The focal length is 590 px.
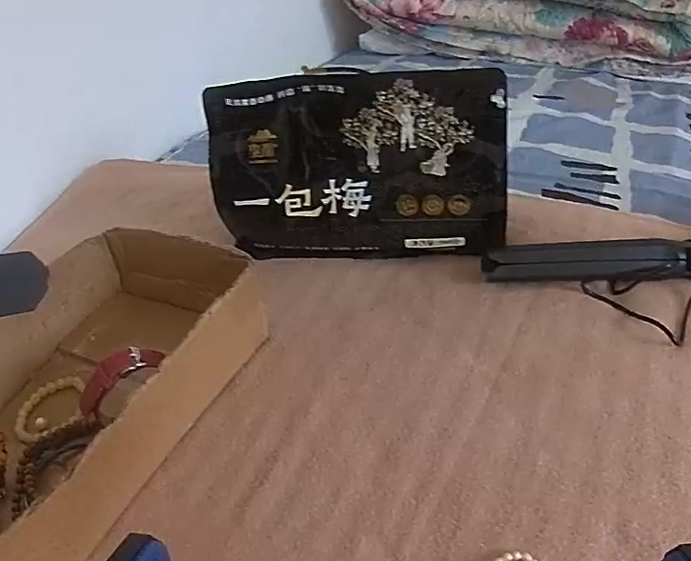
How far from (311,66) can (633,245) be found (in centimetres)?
86.6

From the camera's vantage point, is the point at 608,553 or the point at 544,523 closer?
the point at 608,553

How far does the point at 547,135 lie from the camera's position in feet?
2.343

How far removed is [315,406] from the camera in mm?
350

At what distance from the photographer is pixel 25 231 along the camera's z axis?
62.8 centimetres

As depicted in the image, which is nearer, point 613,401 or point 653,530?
point 653,530

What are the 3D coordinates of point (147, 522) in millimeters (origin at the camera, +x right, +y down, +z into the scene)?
(-113, 129, 291)

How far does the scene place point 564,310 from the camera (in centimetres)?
39.8

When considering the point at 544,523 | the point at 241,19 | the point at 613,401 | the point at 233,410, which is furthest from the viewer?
the point at 241,19

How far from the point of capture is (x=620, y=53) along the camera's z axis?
93.9 cm

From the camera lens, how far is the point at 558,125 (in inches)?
29.47

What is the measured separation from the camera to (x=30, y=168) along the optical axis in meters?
0.625

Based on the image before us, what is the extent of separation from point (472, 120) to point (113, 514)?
0.355 metres

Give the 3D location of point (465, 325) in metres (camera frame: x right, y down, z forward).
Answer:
(0.083, 0.030, 0.398)

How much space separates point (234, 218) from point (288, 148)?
76mm

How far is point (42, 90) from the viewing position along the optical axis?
61.4cm

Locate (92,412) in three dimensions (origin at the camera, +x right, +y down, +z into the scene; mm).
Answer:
(-147, 71, 310)

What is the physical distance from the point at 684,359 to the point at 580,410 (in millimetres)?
94

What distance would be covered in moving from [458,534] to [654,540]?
101 millimetres

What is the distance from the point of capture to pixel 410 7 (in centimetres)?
103.8

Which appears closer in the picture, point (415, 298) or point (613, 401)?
point (613, 401)

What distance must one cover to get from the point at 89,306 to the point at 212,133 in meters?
0.171

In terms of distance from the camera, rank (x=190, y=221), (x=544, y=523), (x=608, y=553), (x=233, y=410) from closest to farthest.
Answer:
1. (x=608, y=553)
2. (x=544, y=523)
3. (x=233, y=410)
4. (x=190, y=221)
